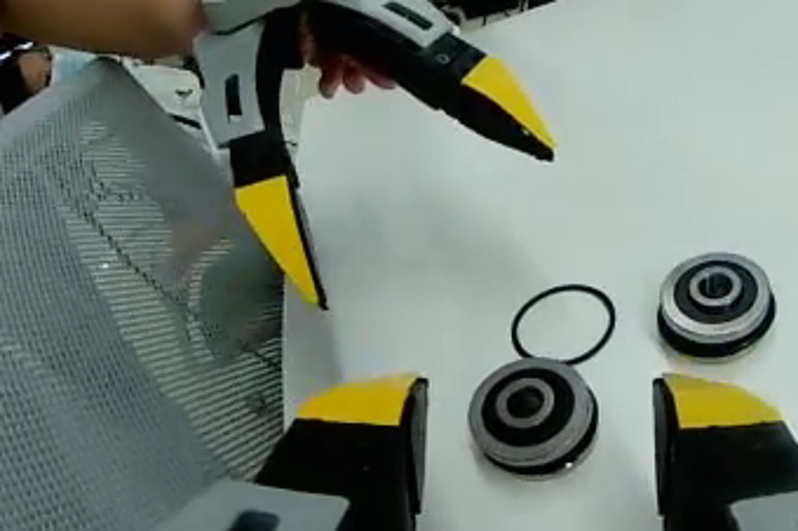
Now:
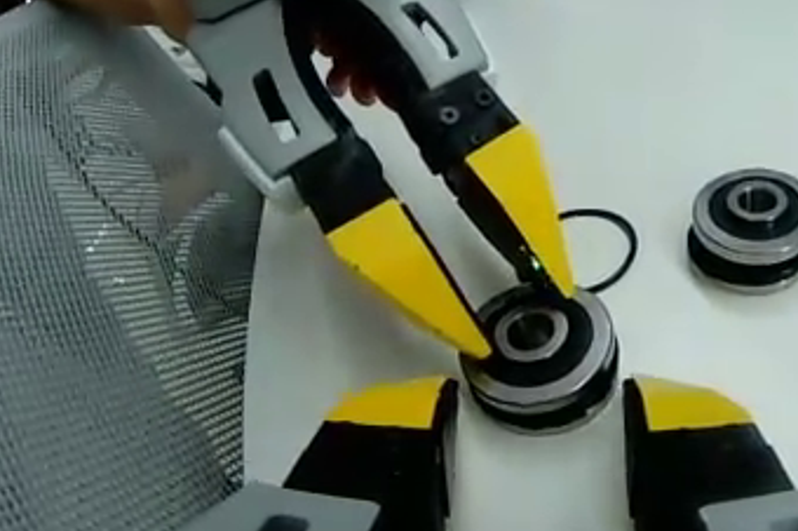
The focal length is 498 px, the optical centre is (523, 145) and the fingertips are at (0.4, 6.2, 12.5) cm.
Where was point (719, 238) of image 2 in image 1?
[682, 323]
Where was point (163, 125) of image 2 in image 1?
[167, 172]
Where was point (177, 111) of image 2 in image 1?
[180, 163]
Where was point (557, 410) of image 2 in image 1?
[551, 462]
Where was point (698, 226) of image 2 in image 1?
[664, 310]
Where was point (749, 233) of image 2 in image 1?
[709, 317]
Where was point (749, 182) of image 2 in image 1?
[709, 267]
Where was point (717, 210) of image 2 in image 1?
[680, 295]
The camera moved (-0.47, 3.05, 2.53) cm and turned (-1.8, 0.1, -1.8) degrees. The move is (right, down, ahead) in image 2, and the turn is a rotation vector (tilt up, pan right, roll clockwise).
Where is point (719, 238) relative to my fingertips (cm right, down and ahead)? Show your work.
In image 1: (682, 323)
Lens distortion: too large to triangulate
Estimated depth ≈ 13.7 cm
Right of the camera ≈ 5.8 cm
Down from the camera ≈ 2.7 cm
Offset = (right, down, depth) - fingertips = (5.8, 2.7, 13.7) - (0.4, 6.2, 12.5) = (5.4, -3.5, 1.2) cm
Would the fingertips close on that exact spot? no
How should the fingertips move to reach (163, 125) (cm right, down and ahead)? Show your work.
In image 1: (167, 172)
Lens distortion: too large to triangulate
Estimated depth ≈ 24.0 cm
Right of the camera ≈ -21.5 cm
Down from the camera ≈ -1.2 cm
Offset = (right, down, depth) - fingertips = (-21.5, -1.2, 24.0) - (0.4, 6.2, 12.5) = (-21.9, -7.4, 11.5) cm
Would the fingertips close on that exact spot? no
